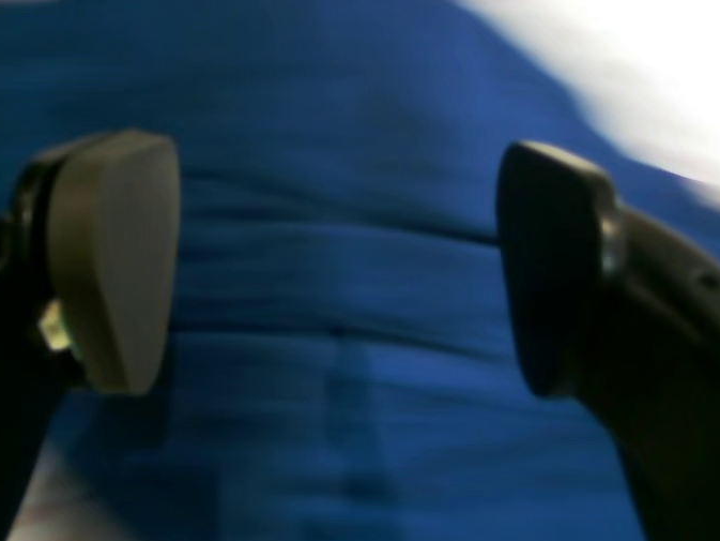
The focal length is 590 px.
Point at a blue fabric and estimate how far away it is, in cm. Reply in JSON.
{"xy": [346, 465], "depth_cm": 24.0}
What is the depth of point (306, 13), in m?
0.295
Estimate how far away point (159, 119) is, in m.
0.282
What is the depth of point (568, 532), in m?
0.231
